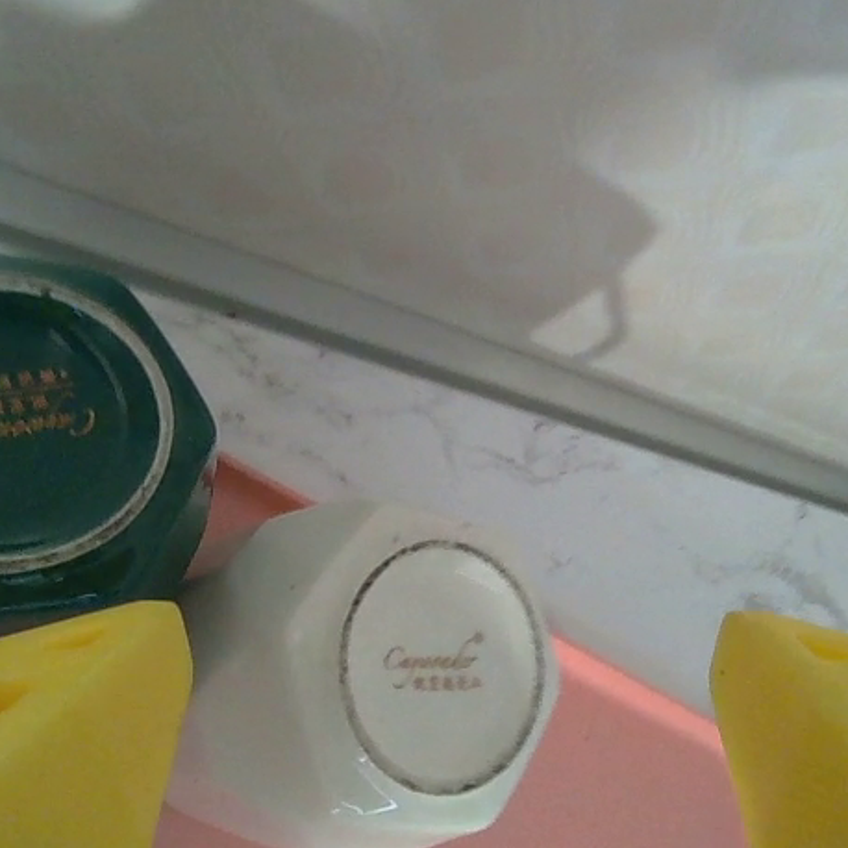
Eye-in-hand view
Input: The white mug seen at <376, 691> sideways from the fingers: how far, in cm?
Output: 1.3 centimetres left
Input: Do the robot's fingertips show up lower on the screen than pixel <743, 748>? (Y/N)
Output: N
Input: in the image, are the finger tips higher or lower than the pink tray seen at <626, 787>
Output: higher
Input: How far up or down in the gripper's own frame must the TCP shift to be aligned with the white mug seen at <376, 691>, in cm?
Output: 3.1 centimetres down
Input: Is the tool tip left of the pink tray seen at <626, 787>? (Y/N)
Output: Y
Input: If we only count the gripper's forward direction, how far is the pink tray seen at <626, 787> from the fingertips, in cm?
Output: 11.1 centimetres
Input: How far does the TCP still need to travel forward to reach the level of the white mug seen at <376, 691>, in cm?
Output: 1.8 centimetres
